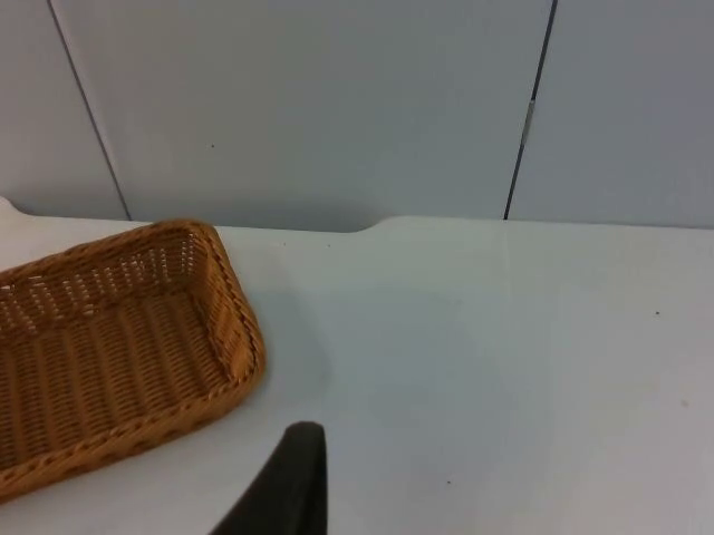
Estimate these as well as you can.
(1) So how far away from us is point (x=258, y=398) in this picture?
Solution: 21.9 inches.
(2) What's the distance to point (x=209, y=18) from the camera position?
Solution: 21.6 inches.
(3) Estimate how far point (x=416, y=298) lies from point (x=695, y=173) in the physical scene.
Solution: 11.0 inches.
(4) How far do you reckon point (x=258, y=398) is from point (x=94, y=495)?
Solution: 5.4 inches.
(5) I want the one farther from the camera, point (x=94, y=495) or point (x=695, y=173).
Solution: Point (x=695, y=173).
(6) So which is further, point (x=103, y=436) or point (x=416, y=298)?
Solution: Point (x=416, y=298).
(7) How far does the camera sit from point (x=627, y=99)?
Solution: 22.5 inches.
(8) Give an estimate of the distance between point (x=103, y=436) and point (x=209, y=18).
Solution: 13.1 inches.
